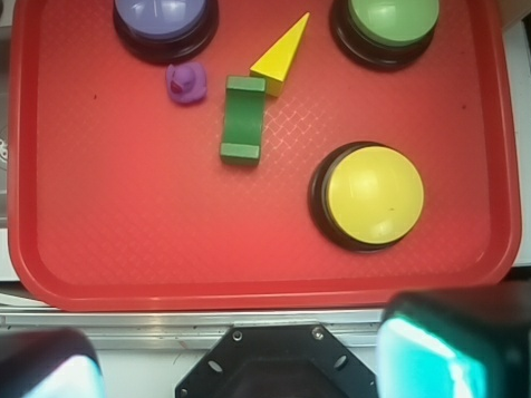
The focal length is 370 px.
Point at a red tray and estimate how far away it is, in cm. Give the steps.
Position in the image: (61, 270)
Edge pixels: (9, 128), (511, 128)
Size in the image = 511 − 9 = 502 px
Real size ≈ 41.6 cm
Depth = focal length × real size / size in the image = 370 × 41.6 / 502 = 30.7 cm
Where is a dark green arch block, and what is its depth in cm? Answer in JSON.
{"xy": [241, 116], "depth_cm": 28.3}
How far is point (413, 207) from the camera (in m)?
0.27
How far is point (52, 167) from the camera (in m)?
0.30
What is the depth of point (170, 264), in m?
0.30
